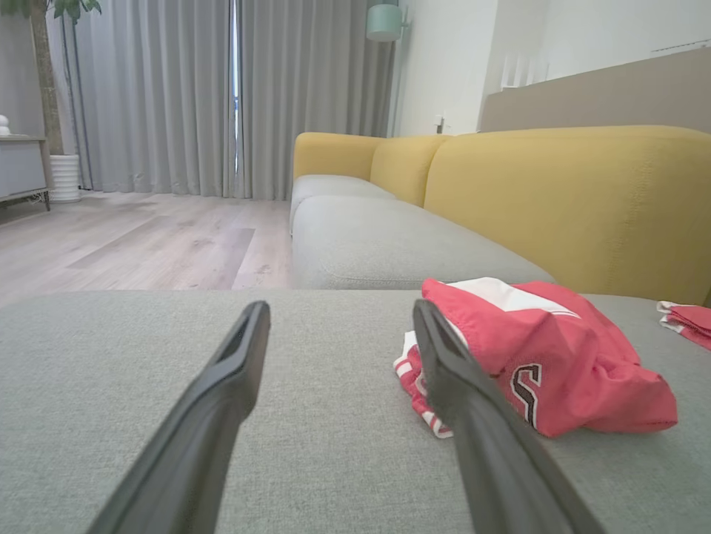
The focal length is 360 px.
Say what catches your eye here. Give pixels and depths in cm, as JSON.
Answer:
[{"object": "garment", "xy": [546, 363], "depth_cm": 25.9}]

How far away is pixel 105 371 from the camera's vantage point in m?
0.288

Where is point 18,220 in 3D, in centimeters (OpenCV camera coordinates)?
(-211.3, -29.5, 212.4)

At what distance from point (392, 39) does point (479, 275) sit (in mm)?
3021

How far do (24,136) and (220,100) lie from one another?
166.8 cm

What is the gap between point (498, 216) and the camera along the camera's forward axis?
1.158m

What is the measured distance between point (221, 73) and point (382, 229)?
124.62 inches

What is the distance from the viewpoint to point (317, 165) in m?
2.873

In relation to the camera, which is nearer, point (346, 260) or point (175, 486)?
point (175, 486)

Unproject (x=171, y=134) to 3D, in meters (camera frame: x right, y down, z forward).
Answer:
(-1.743, -1.255, 3.381)

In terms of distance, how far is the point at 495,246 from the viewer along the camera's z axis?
0.971 m

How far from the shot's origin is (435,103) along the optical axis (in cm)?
251.8

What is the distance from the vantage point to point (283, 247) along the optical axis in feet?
6.855

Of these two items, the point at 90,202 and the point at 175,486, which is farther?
the point at 90,202

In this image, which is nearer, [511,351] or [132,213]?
[511,351]

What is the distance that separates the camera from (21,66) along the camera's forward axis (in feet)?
8.140

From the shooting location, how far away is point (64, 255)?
5.316ft

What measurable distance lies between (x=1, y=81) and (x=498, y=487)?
3574mm
